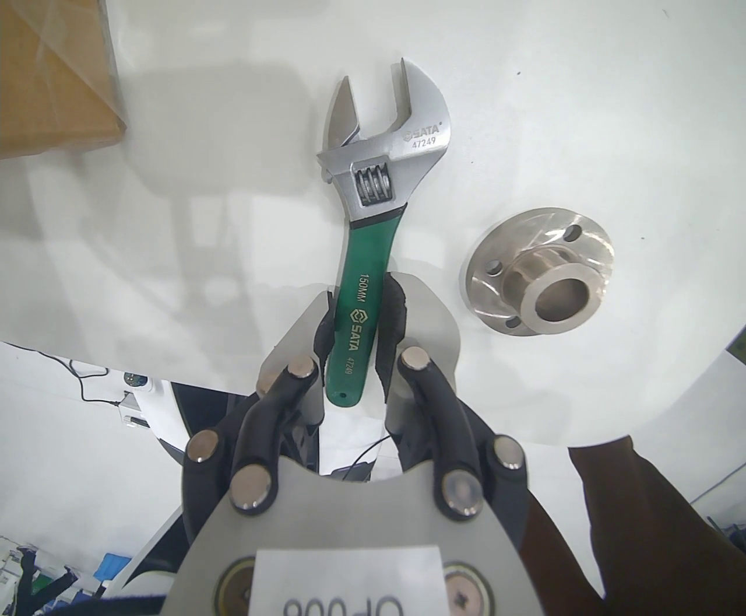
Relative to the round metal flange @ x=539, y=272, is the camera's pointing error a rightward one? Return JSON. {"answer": "no"}
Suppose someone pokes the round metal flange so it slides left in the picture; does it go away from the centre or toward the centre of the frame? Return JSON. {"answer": "toward the centre"}
